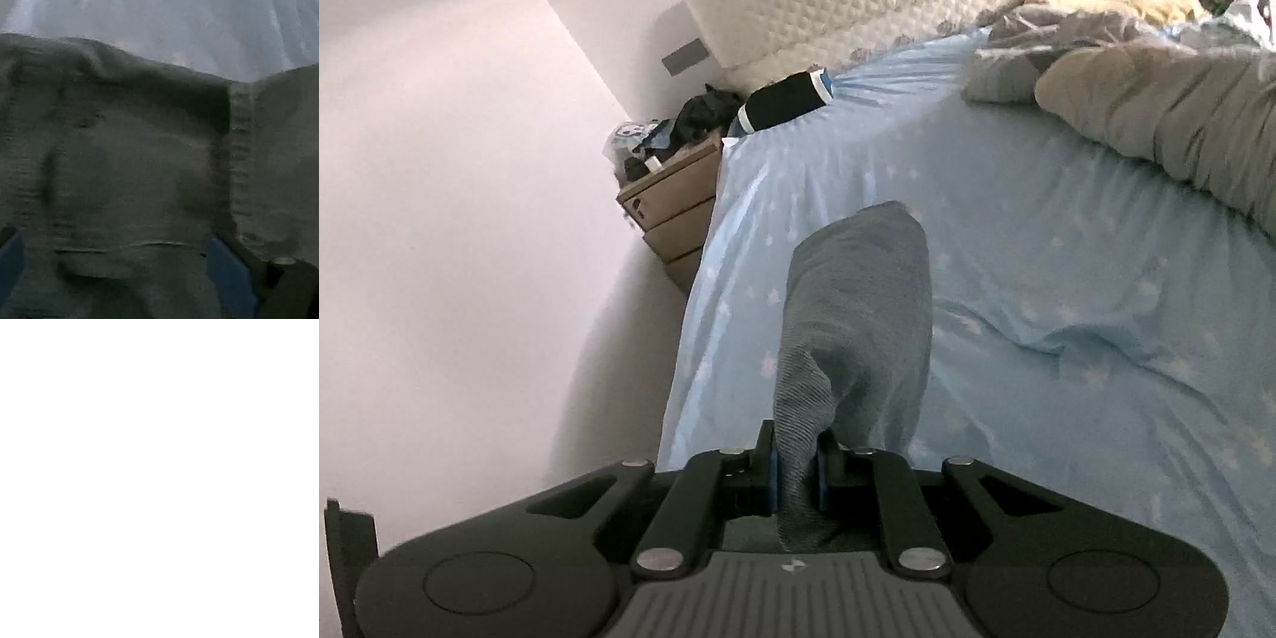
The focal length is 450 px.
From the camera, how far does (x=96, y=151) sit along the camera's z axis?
0.974 feet

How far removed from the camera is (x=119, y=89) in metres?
0.337

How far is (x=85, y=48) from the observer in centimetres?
31.5

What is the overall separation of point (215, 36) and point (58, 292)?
0.308 m

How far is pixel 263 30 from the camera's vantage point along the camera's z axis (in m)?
0.466

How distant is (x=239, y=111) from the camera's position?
347 millimetres

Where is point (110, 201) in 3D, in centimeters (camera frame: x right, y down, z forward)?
(-3.1, 2.7, 28.0)

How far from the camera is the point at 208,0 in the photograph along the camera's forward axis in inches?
18.20

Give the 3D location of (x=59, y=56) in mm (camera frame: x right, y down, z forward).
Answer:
(-71, -73, 302)

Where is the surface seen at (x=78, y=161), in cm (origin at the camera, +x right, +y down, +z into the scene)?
(-5.4, 0.2, 29.0)

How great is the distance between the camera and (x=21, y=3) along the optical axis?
1.267ft

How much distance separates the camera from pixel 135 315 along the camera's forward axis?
1.058ft

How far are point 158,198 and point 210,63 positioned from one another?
0.197 m

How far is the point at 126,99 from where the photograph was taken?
338mm
